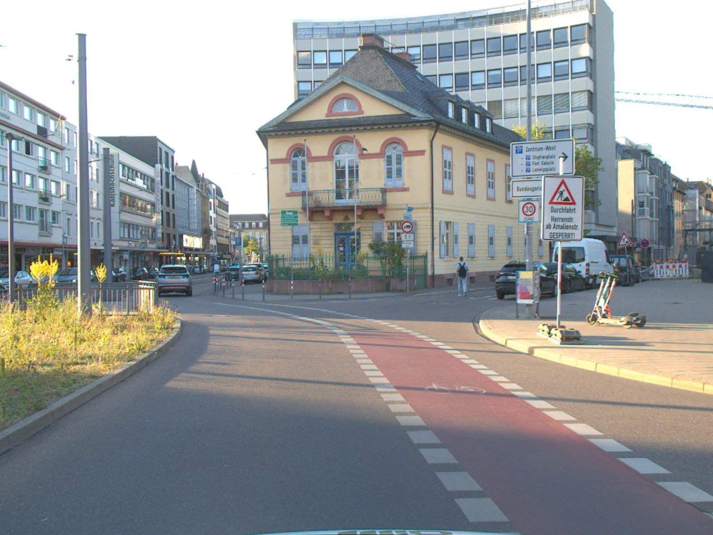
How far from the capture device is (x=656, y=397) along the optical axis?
9.30m

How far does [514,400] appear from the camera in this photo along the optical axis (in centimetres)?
900

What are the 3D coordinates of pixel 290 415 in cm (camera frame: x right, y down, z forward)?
(-72, 153, 785)

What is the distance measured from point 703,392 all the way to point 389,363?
4.95 m

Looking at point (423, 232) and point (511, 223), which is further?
point (511, 223)

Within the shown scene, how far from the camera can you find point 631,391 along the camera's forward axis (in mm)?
9737

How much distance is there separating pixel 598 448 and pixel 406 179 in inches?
1355

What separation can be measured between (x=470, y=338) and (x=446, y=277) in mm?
25509

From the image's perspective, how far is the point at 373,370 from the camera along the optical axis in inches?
447

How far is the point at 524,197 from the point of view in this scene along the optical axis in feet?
66.8

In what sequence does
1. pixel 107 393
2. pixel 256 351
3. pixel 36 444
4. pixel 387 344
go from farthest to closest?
pixel 387 344
pixel 256 351
pixel 107 393
pixel 36 444

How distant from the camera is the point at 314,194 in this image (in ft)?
137

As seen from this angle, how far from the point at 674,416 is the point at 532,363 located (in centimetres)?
457

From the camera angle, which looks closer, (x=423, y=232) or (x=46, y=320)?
(x=46, y=320)

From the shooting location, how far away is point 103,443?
654 cm

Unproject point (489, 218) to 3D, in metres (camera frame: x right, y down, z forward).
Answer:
(8.84, -3.12, 47.89)

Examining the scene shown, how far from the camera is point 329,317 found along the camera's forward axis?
22731 millimetres

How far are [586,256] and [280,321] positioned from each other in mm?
21322

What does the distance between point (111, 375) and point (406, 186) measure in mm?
31677

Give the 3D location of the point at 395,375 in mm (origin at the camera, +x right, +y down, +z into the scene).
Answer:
(586, 1552, 10832)

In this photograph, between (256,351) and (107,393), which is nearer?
(107,393)

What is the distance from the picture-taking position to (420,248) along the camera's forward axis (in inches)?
1584

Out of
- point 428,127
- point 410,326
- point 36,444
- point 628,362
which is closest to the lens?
point 36,444
